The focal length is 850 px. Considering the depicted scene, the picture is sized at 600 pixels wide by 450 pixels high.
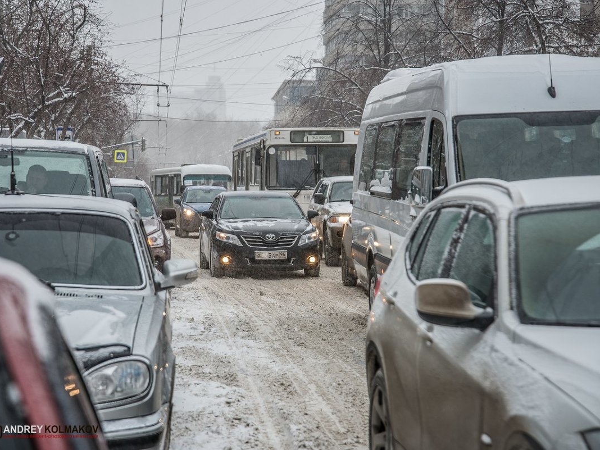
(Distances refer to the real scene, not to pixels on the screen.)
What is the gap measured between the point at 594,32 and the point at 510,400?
18.7 m

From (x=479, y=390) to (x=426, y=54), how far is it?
2506 cm

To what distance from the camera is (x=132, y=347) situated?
3.97 metres

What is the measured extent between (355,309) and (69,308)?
23.3ft

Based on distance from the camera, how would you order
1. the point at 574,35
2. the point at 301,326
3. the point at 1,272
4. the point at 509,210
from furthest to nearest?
the point at 574,35 > the point at 301,326 > the point at 509,210 > the point at 1,272

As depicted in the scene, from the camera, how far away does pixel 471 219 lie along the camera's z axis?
3663 mm

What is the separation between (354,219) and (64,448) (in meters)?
9.90

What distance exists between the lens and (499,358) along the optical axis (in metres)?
2.77

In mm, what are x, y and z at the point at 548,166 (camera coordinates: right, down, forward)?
(2066, -490, 7053)

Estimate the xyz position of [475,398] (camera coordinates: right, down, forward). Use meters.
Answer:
(0.58, 0.58, 2.82)

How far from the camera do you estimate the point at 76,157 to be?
908 cm

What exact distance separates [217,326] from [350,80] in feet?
72.6

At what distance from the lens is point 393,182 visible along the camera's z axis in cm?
884

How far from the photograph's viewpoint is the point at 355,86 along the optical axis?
3203 centimetres

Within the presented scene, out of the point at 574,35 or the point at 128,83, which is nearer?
the point at 574,35

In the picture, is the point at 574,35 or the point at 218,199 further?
the point at 574,35

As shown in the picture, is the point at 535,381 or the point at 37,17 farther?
the point at 37,17

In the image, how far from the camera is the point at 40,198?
18.2 feet

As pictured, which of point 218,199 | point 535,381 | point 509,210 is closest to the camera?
point 535,381

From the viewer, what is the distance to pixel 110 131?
4833 centimetres

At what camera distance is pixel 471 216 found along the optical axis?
12.1 ft

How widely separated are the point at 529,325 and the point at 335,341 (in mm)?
5968

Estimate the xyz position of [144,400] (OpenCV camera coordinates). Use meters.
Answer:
(-0.72, 0.81, 3.89)
